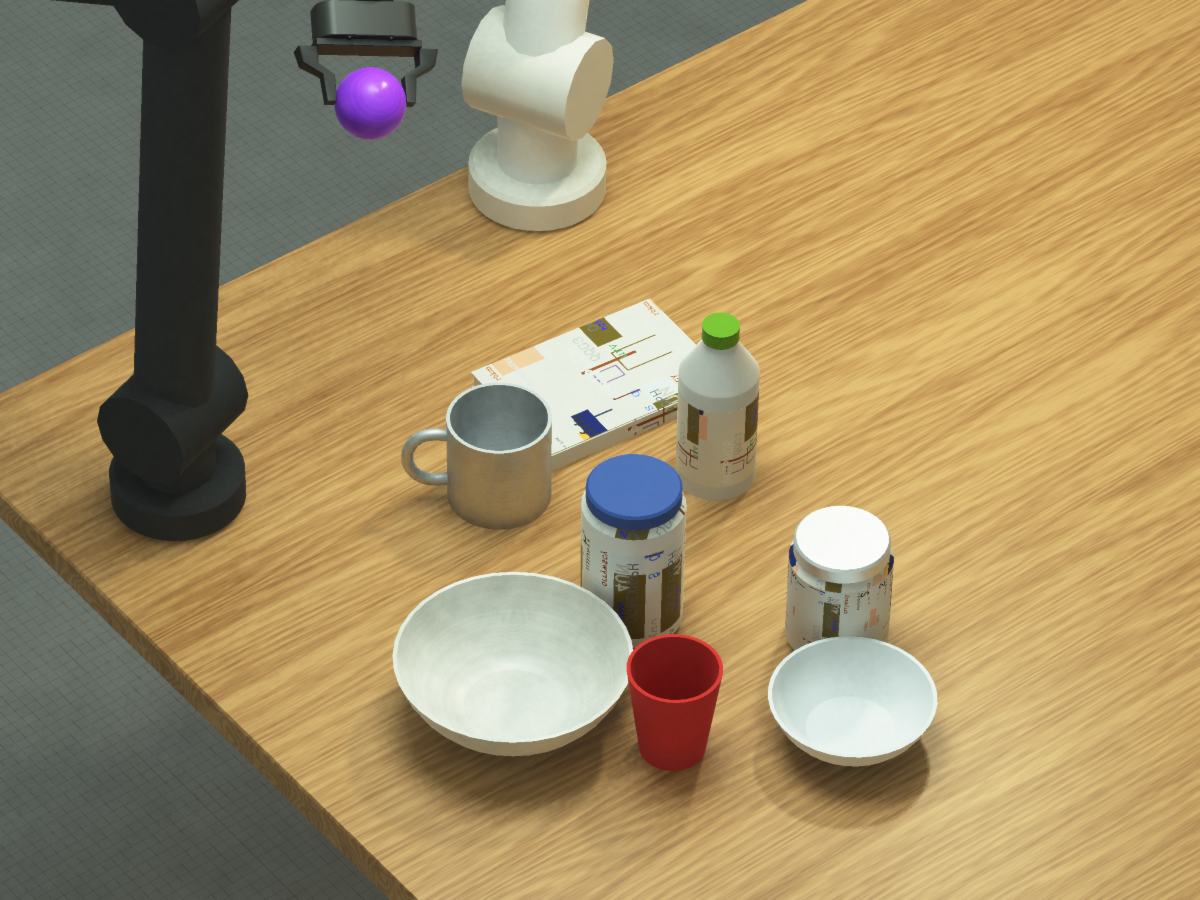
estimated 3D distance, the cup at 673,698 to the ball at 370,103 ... 1.7 ft
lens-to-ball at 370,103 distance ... 12.1 ft
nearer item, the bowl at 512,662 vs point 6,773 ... The bowl at 512,662
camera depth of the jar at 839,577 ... 11.9 ft
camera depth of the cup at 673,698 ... 11.9 ft
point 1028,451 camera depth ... 12.7 ft
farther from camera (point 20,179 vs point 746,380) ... Point 20,179
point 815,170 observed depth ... 13.6 ft
